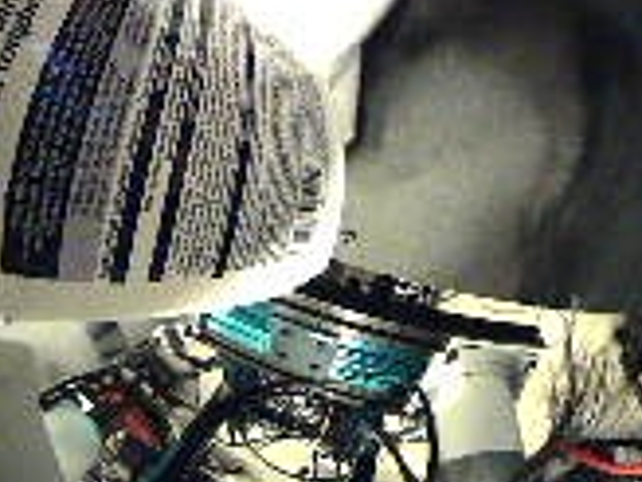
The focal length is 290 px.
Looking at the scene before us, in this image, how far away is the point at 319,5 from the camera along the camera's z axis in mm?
155

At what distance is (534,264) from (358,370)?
0.282m

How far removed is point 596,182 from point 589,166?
0.015 m

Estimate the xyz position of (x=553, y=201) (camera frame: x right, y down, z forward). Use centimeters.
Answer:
(16.9, -1.5, 17.9)

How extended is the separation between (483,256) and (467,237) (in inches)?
0.84

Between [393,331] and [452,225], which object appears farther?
[393,331]

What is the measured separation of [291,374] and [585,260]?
0.396 m

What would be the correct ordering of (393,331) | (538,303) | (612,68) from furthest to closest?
(393,331) > (538,303) > (612,68)

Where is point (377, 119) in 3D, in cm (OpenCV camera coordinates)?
(4.0, -8.4, 19.3)

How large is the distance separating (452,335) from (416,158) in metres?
0.245

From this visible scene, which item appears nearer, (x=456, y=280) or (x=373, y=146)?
(x=373, y=146)

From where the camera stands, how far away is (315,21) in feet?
0.525

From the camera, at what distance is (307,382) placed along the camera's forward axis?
1.441 feet

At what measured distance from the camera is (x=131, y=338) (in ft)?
1.149

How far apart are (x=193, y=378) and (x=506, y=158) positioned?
137.8cm

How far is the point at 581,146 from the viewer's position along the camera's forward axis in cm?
15.6

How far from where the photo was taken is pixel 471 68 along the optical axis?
15.8 cm

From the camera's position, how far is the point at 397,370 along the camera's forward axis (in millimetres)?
396

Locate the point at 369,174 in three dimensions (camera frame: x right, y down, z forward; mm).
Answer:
(36, -48, 213)

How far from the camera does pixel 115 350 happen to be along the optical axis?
33.3 cm

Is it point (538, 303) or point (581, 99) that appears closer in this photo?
point (581, 99)

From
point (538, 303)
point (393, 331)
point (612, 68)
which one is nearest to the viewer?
point (612, 68)

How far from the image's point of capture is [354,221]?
0.762 feet
